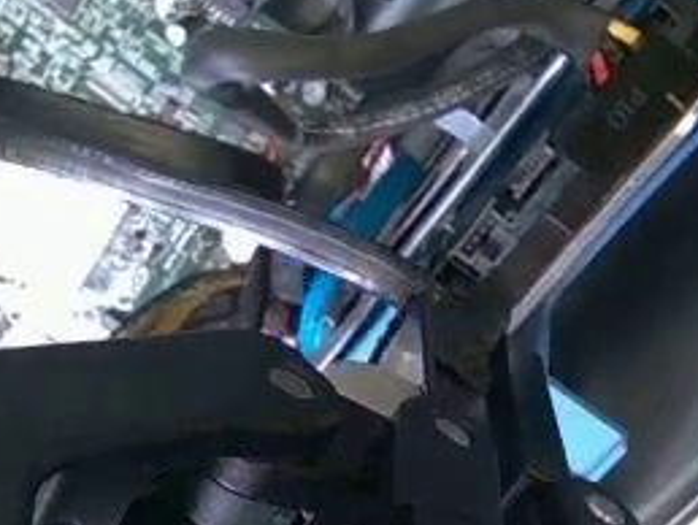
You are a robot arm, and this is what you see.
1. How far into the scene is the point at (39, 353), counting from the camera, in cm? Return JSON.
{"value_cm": 9.4}
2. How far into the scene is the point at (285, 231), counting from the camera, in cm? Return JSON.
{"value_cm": 15.6}
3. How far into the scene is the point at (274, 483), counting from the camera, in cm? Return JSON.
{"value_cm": 10.2}
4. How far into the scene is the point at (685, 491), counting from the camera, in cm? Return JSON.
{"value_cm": 19.5}
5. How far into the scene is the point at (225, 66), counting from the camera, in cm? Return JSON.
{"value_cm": 14.0}
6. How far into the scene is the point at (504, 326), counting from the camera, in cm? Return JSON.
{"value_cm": 15.1}
